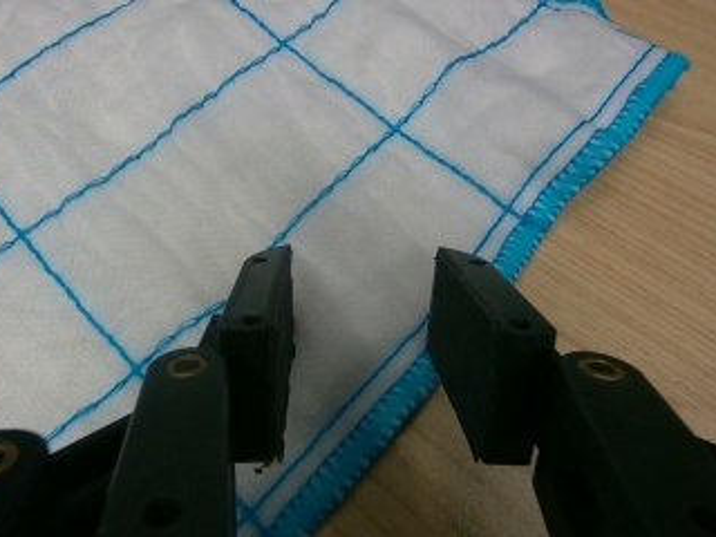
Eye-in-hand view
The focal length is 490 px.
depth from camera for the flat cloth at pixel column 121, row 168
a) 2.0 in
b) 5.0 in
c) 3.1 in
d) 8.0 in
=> b
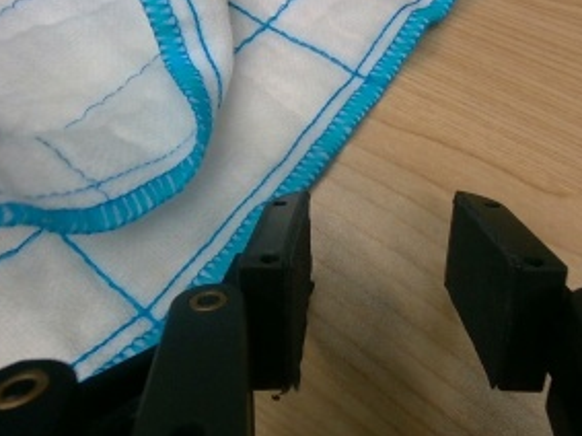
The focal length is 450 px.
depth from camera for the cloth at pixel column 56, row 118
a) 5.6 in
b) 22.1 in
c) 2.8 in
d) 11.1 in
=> a
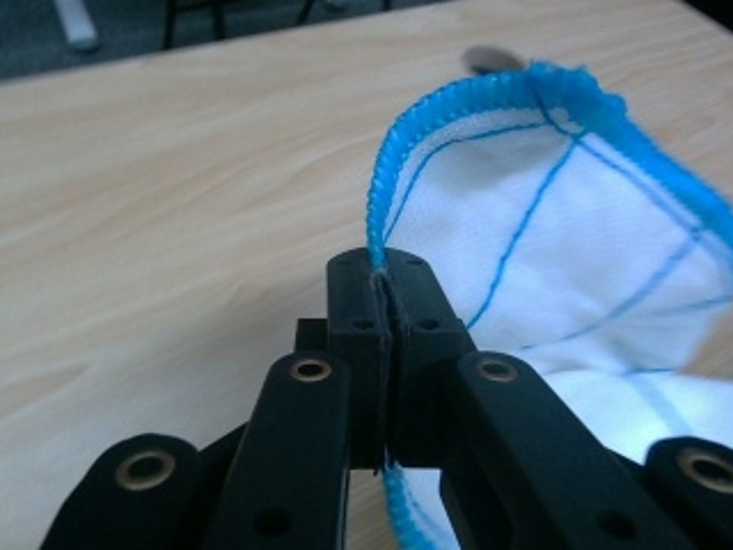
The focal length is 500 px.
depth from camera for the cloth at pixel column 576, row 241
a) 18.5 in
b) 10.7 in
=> b
